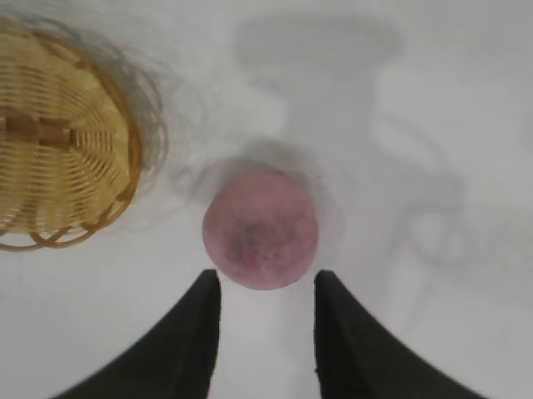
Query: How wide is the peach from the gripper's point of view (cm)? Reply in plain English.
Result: It's about 6.1 centimeters across.
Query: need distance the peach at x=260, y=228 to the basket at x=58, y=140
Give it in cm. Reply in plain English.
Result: My estimate is 12.5 centimeters.
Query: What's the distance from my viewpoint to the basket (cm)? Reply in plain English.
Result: I'd estimate 23.8 centimeters.
